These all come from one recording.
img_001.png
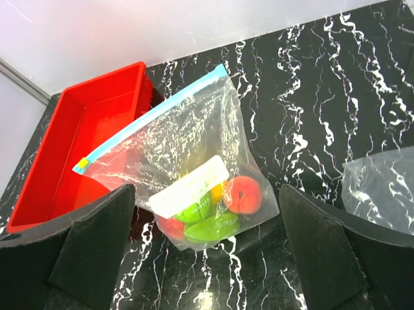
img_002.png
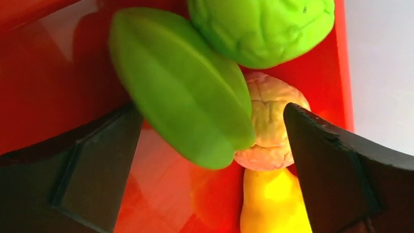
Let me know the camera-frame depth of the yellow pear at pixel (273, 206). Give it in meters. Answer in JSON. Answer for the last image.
{"answer_m": 0.214}
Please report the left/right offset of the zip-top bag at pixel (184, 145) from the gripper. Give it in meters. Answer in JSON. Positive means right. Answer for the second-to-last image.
{"right_m": -0.034}
